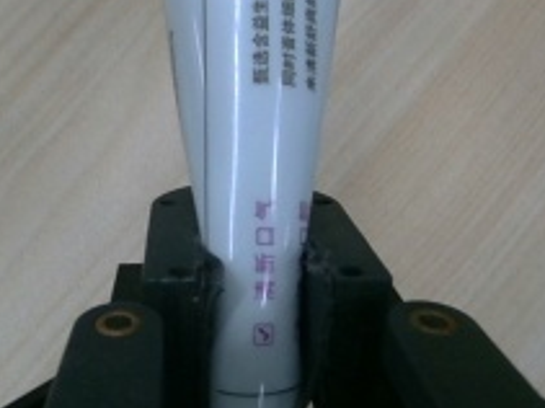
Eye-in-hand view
The spot at (455, 210) closer than the spot at (184, 251)?
(A) No
(B) Yes
(A)

The spot at (287, 163) closer than the spot at (337, 102)?
(A) No
(B) Yes
(B)

The spot at (65, 324) closer than the spot at (440, 21)?
(A) No
(B) Yes
(B)

I need the actual distance from the spot at (287, 163) to the spot at (184, 251), not the on-screen one.
0.020 metres.

How far is the spot at (396, 238) from where the picture was taken?
(A) 0.082 metres
(B) 0.266 metres
(C) 0.180 metres
(D) 0.122 metres
(C)

how far is it the spot at (440, 21) to the spot at (455, 210)
(A) 0.035 metres
(B) 0.065 metres
(C) 0.121 metres
(B)

